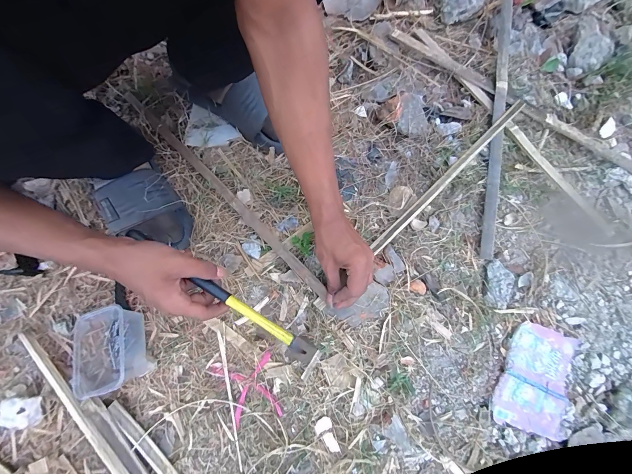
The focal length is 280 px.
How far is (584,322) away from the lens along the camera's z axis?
0.46 metres

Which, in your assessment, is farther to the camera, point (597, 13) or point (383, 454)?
point (597, 13)

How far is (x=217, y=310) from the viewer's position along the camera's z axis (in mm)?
349

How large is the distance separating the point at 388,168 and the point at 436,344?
0.30 m

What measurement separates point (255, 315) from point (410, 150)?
38.4 cm

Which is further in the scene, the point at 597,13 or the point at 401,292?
the point at 597,13

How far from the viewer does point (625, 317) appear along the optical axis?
0.46m

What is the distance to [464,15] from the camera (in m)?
0.58

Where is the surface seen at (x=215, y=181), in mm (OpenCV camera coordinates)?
(-162, -90, 460)

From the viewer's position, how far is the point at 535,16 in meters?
0.58

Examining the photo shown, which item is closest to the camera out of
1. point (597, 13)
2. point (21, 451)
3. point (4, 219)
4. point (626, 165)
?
point (4, 219)

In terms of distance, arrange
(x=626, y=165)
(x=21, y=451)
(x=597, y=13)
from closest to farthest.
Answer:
(x=21, y=451) → (x=626, y=165) → (x=597, y=13)

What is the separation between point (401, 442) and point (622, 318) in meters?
0.41

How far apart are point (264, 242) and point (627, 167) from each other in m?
0.63

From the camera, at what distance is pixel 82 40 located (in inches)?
15.56

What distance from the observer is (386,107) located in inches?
20.18

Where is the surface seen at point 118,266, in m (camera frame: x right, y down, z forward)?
(-0.200, 0.030, 0.288)

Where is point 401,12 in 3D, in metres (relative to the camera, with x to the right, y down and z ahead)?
(0.176, -0.465, 0.588)

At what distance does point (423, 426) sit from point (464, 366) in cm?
10.9

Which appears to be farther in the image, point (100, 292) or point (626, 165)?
point (626, 165)

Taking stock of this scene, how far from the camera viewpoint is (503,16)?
0.55 m

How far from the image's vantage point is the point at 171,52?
0.46 m

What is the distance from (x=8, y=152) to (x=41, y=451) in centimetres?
43.8
